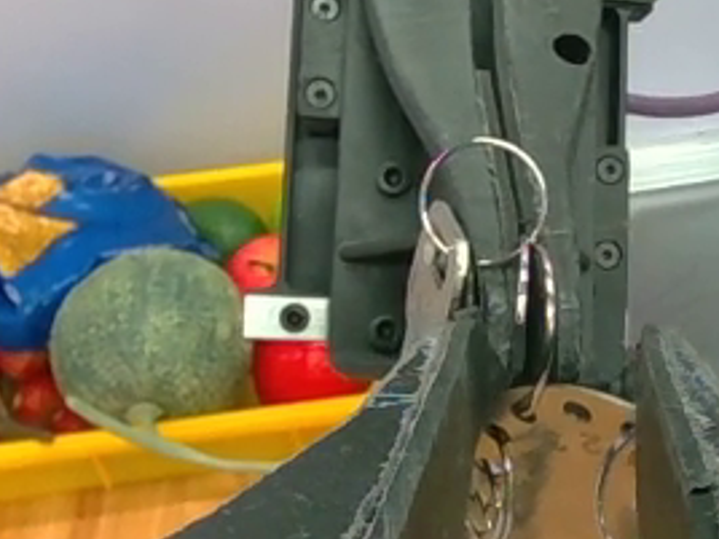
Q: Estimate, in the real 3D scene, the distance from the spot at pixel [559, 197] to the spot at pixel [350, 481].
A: 0.094 meters
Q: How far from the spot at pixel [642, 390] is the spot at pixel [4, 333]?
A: 0.693 meters
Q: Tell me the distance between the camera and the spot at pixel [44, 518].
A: 0.778 meters
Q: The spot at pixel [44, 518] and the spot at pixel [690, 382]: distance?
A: 0.709 meters
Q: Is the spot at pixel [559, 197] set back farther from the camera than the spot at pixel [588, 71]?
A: no
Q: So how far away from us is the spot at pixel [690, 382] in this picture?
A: 0.122 meters
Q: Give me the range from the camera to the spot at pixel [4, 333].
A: 0.779 meters
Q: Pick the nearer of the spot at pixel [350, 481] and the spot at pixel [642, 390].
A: the spot at pixel [350, 481]
